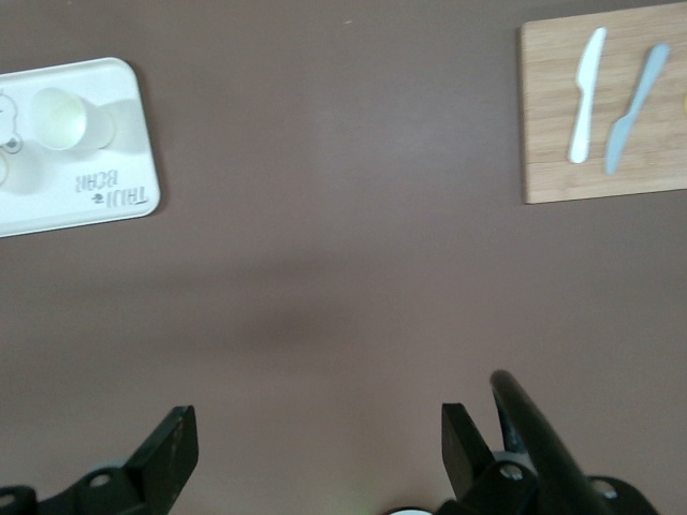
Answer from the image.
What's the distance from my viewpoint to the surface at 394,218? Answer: 599 mm
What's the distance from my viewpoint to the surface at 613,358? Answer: 622 mm
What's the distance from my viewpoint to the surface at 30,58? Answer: 580 mm
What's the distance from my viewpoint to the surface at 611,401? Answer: 633 mm
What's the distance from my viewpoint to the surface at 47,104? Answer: 568 mm
